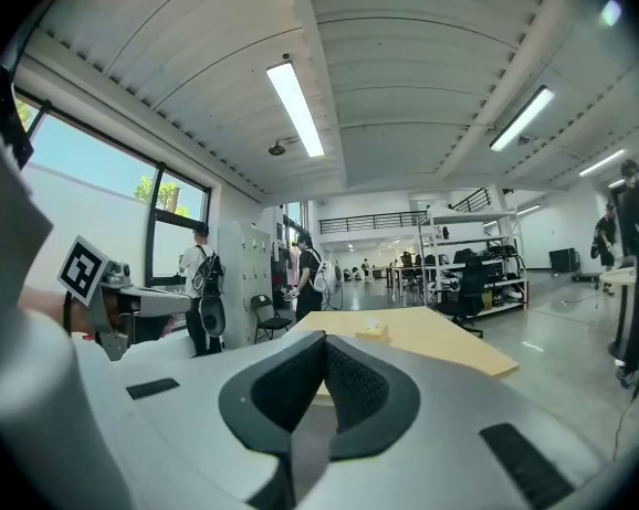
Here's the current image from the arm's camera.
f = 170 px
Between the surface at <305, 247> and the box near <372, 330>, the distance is 1.448 m.
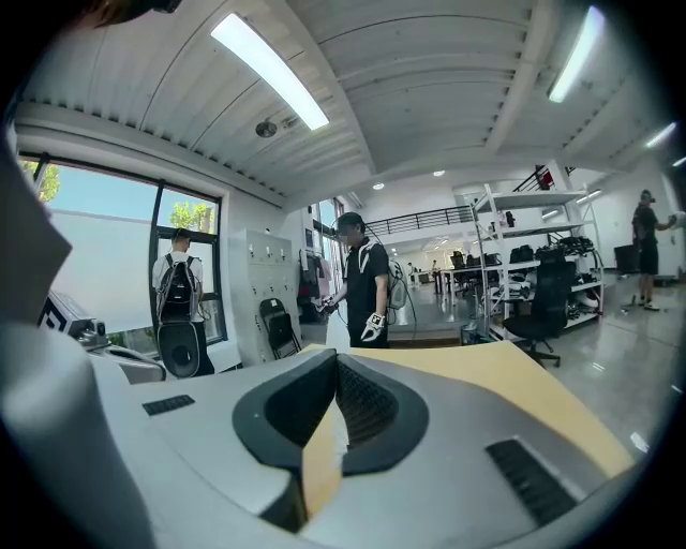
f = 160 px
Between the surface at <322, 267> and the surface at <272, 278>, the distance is 1.456 m.
